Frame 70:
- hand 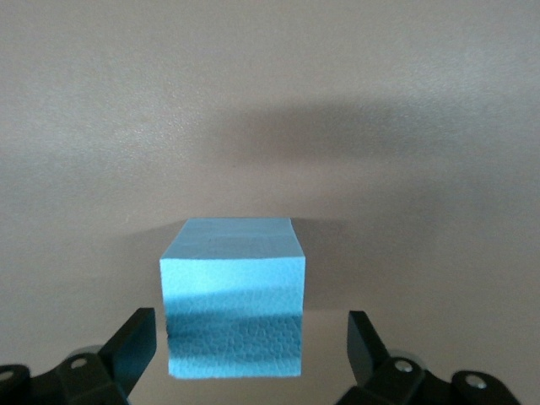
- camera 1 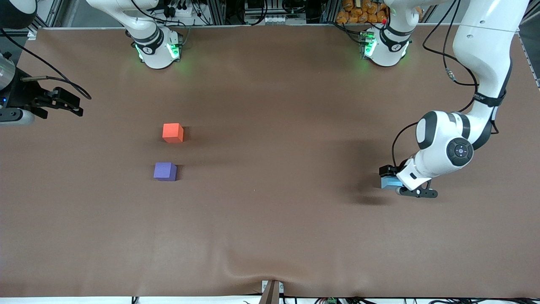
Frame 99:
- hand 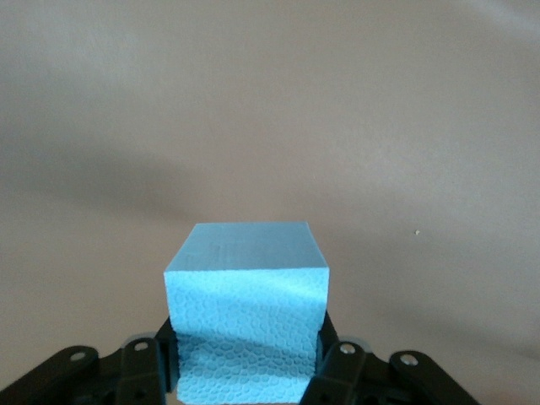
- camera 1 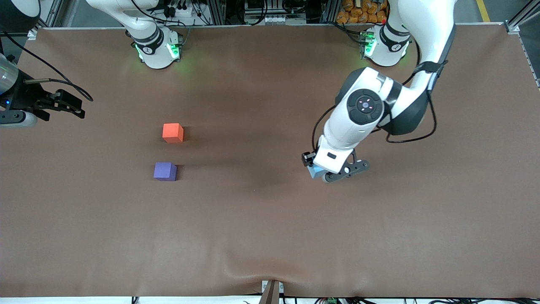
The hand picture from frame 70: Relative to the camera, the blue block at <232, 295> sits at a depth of 13.4 centimeters.
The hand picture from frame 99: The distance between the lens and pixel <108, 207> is 36.1 centimeters.
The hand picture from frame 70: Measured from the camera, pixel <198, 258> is 13.1 centimeters away.
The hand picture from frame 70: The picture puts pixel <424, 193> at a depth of 19.2 centimeters.
